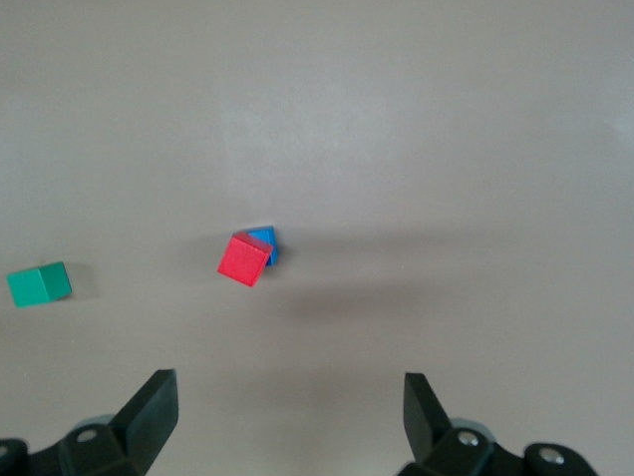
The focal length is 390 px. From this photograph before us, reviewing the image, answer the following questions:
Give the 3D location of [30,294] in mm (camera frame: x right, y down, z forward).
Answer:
(-399, 79, 534)

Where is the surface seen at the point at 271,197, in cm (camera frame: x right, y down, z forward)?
(-6.5, -5.8, 55.2)

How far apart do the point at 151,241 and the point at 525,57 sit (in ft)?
1.915

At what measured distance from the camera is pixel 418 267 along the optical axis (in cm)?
56.1

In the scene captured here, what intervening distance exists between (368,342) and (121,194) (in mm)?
424

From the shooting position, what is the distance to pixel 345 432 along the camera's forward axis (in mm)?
602

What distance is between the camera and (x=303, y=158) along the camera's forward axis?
54.2cm

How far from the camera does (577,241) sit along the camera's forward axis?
54.8 centimetres

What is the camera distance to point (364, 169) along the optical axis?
542 mm

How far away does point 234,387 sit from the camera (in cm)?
59.7

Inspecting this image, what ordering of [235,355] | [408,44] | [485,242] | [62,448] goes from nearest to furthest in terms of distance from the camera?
[62,448] < [408,44] < [485,242] < [235,355]

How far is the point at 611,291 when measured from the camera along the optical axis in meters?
0.558

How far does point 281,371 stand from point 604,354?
1.605ft

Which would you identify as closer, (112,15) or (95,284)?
(112,15)

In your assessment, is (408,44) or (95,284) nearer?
(408,44)

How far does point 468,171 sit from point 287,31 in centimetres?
31.2

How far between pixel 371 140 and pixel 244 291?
0.935ft

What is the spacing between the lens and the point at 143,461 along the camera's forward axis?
125mm

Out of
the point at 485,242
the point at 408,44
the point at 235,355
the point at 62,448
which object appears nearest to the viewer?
the point at 62,448

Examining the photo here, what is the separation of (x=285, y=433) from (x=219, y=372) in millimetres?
143

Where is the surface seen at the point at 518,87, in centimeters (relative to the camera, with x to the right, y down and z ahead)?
(27.5, -20.5, 52.0)

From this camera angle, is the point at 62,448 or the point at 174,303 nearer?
the point at 62,448

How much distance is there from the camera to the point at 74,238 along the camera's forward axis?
0.570 m
